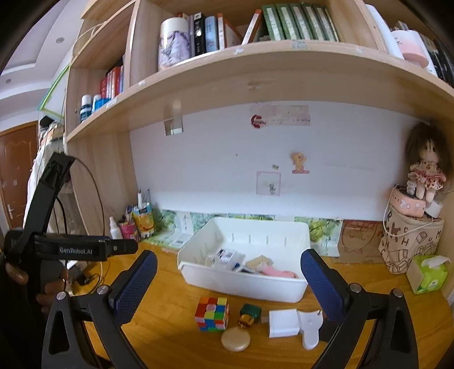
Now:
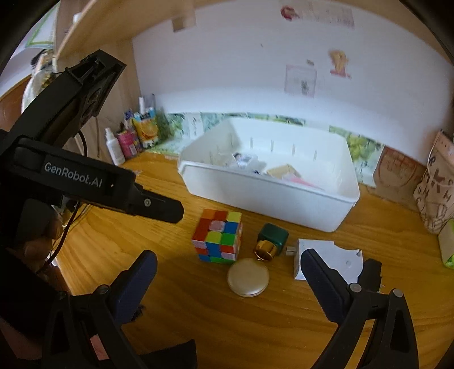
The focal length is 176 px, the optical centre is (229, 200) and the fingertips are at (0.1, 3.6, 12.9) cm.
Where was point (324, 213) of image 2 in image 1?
[287, 291]
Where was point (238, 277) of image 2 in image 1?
[228, 339]
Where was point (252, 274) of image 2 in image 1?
[238, 337]
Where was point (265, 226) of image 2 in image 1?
[244, 305]
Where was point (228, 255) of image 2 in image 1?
[220, 326]
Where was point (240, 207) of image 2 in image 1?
[225, 292]
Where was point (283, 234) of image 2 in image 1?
[257, 310]
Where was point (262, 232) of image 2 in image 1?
[242, 309]
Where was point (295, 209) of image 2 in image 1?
[265, 291]
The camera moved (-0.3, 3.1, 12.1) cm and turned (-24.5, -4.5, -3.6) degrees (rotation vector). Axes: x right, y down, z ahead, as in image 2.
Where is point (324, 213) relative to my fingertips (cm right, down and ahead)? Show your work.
Same point in image 1: (287, 291)
Lens distortion: too large to triangulate
Depth by eye ≈ 23.1 cm
Right of the camera ≈ 14.0 cm
Down from the camera ≈ 1.9 cm
From the fingertips = (right, down, depth) - fingertips = (14.0, 1.9, 23.1) - (0.1, 3.6, 12.9) = (13.9, -1.7, 10.2) cm
Would closing now pinch that exact spot? no
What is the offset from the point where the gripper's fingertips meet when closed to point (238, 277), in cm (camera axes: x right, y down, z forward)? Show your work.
Same point in image 1: (228, 339)
Lens distortion: too large to triangulate
Depth by eye ≈ 21.1 cm
Right of the camera ≈ 1.1 cm
Down from the camera ≈ 9.9 cm
From the fingertips = (right, down, depth) - fingertips = (1.1, 9.9, 21.1) - (0.1, 3.6, 12.9) = (1.0, 6.3, 8.2) cm
Would closing now pinch that exact spot? no
